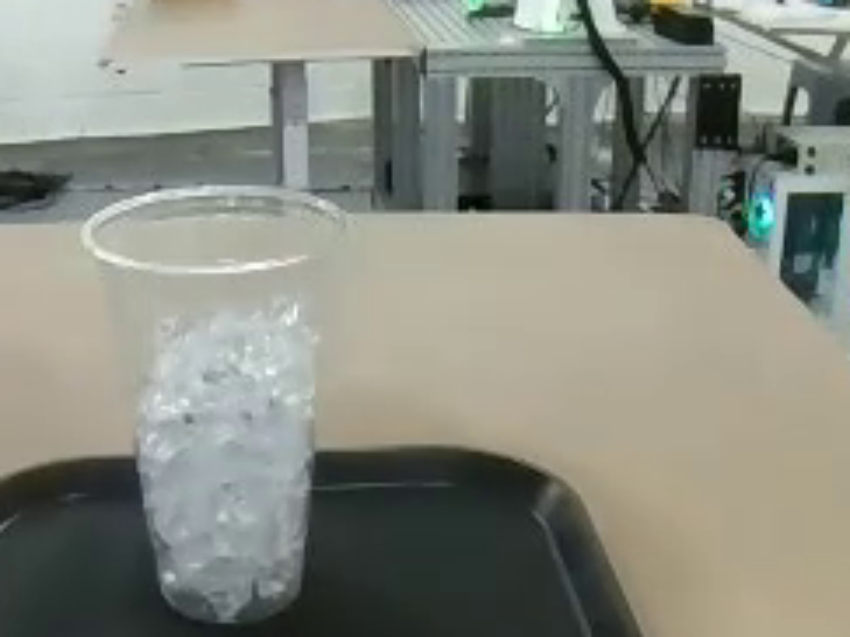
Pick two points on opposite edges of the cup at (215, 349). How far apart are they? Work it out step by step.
Real span ≈ 16.0 cm
Edges: (215, 190), (215, 621)
Span in the image = 621 − 190 = 431 px
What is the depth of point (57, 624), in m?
0.476
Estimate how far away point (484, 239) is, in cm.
85.4
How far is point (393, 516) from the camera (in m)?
0.539
